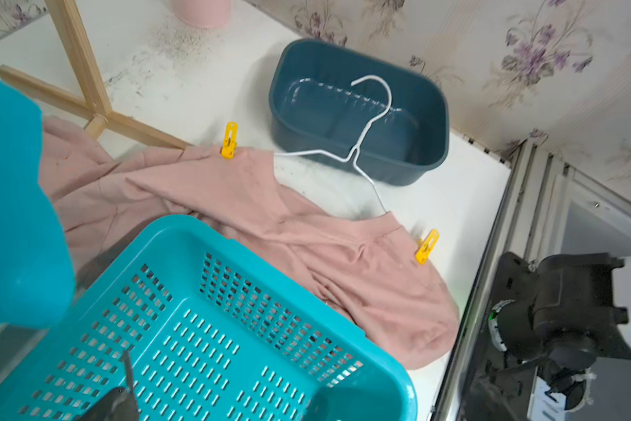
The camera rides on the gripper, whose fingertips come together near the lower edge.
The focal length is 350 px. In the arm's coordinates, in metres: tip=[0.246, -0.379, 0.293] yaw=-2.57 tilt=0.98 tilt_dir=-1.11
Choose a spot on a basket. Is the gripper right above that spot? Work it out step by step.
Basket: pixel (275, 402)
Where the gripper would land: (255, 408)
Offset right in the picture: about 0.020 m
Offset up in the picture: about 0.005 m
Picture right, in the arm's axes = (cos(yaw), sin(yaw)) = (cos(-2.57), sin(-2.57)) = (-0.841, -0.541)
Picture up, in the arm's axes = (-sin(yaw), cos(yaw)) = (0.541, -0.841)
Move = offset right * picture right + offset up * picture up = 0.020 * (-0.841, -0.541) + 0.005 * (0.541, -0.841) = (-0.014, -0.015) m
New position = tip + move = (0.246, -0.379) + (-0.014, -0.015) = (0.232, -0.394) m
Length of the move = sqrt((-0.014)^2 + (-0.015)^2) = 0.021 m
Lined up (within 0.02 m)? 0.021 >= 0.02, so no
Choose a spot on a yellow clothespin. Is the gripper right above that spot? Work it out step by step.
Yellow clothespin: pixel (430, 242)
Where the gripper would land: (255, 408)
Offset right in the picture: about 0.209 m
Offset up in the picture: about 0.173 m
Picture right, in the arm's axes = (cos(yaw), sin(yaw)) = (cos(-2.57), sin(-2.57)) = (-0.841, -0.541)
Picture up, in the arm's axes = (-sin(yaw), cos(yaw)) = (0.541, -0.841)
Move = offset right * picture right + offset up * picture up = 0.209 * (-0.841, -0.541) + 0.173 * (0.541, -0.841) = (-0.082, -0.259) m
New position = tip + move = (0.246, -0.379) + (-0.082, -0.259) = (0.164, -0.638) m
Length of the move = sqrt((-0.082)^2 + (-0.259)^2) = 0.272 m
Lined up (within 0.02 m)? 0.272 >= 0.02, so no
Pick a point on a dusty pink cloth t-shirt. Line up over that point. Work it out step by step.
Dusty pink cloth t-shirt: pixel (347, 259)
Where the gripper would land: (255, 408)
Offset right in the picture: about 0.092 m
Offset up in the picture: about 0.137 m
Picture right, in the arm's axes = (cos(yaw), sin(yaw)) = (cos(-2.57), sin(-2.57)) = (-0.841, -0.541)
Picture up, in the arm's axes = (-sin(yaw), cos(yaw)) = (0.541, -0.841)
Move = offset right * picture right + offset up * picture up = 0.092 * (-0.841, -0.541) + 0.137 * (0.541, -0.841) = (-0.003, -0.165) m
New position = tip + move = (0.246, -0.379) + (-0.003, -0.165) = (0.243, -0.544) m
Length of the move = sqrt((-0.003)^2 + (-0.165)^2) = 0.165 m
Lined up before the move (within 0.02 m)? 0.165 >= 0.02, so no
